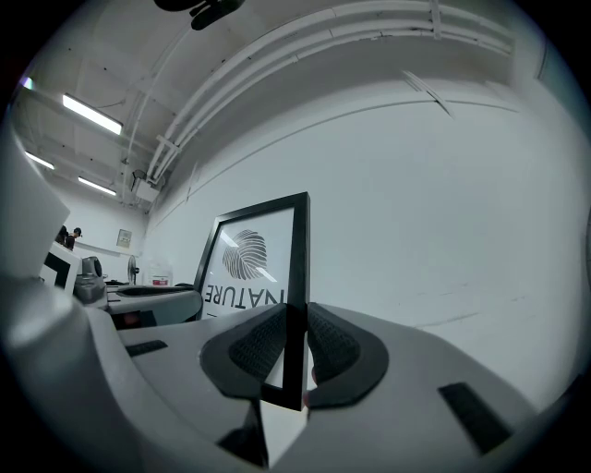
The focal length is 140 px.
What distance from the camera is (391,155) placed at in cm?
50.4

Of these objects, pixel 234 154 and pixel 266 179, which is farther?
pixel 234 154

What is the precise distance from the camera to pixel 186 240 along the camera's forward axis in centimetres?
123.9

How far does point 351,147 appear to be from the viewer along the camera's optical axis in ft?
1.993

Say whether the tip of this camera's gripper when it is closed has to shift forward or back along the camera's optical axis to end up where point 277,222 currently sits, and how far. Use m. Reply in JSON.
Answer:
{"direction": "forward", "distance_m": 0.040}

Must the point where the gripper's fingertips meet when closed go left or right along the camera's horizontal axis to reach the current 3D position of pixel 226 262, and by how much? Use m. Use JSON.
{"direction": "left", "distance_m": 0.072}

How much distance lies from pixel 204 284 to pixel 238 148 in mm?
1456

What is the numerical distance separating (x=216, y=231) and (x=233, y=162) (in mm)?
1269

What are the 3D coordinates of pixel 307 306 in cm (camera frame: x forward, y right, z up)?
(10.6, 1.0, -5.8)

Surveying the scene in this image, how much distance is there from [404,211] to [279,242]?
529mm

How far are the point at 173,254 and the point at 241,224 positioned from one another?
1.928 m

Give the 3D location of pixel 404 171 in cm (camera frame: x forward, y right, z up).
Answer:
(46.2, 46.0, 26.6)

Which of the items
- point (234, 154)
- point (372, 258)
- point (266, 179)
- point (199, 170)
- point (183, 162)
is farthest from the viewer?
point (183, 162)

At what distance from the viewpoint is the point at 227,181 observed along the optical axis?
108.3cm

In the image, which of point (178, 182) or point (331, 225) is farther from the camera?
point (178, 182)

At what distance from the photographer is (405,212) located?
0.436m

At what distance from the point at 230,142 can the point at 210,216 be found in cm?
94.7

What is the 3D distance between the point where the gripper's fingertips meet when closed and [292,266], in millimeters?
30

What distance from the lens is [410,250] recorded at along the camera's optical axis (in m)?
0.401

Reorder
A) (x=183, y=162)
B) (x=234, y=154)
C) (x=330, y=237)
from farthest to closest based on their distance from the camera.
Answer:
(x=183, y=162), (x=234, y=154), (x=330, y=237)

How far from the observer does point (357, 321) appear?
0.074m

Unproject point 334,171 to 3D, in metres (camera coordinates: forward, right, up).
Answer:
(0.619, 0.190, 0.305)

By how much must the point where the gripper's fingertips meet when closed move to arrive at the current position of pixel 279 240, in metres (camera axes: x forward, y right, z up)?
(0.032, -0.009, 0.047)

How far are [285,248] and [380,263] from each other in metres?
0.448

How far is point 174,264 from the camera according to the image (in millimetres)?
1301

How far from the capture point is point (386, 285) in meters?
0.415

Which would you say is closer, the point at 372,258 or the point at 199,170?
the point at 372,258
